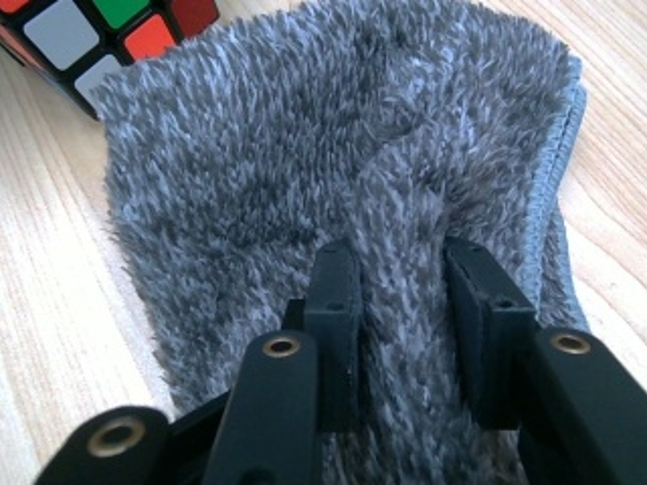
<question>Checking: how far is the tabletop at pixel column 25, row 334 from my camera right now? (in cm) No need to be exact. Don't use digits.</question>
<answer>Twelve centimetres.</answer>
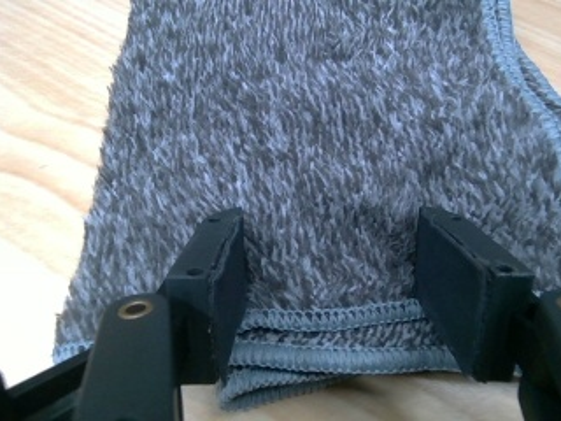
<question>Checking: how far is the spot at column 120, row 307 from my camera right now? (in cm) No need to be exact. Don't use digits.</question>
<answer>Six centimetres.</answer>
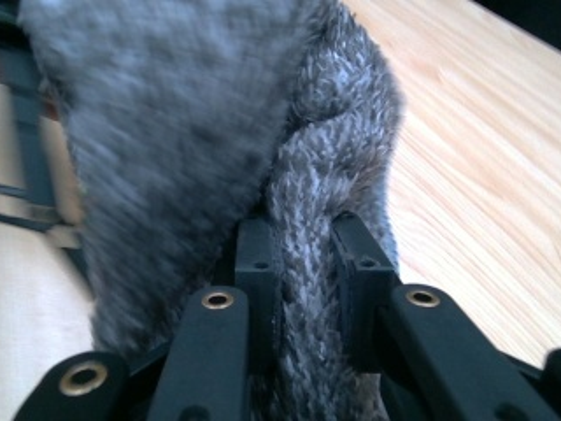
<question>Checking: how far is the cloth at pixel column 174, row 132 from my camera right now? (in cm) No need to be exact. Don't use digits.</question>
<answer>Eight centimetres.</answer>
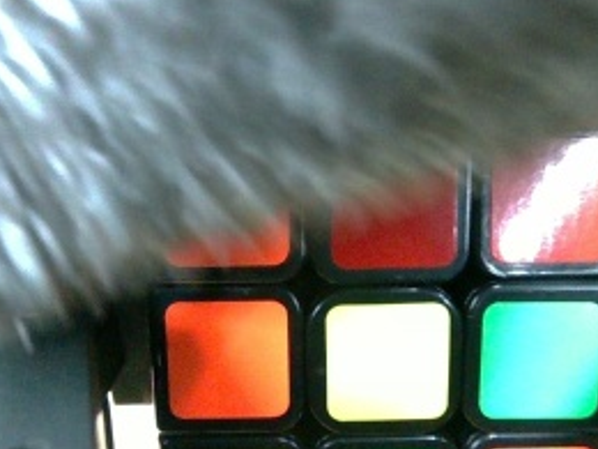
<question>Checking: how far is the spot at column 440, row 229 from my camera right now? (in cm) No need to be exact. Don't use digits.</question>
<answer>Seven centimetres.</answer>
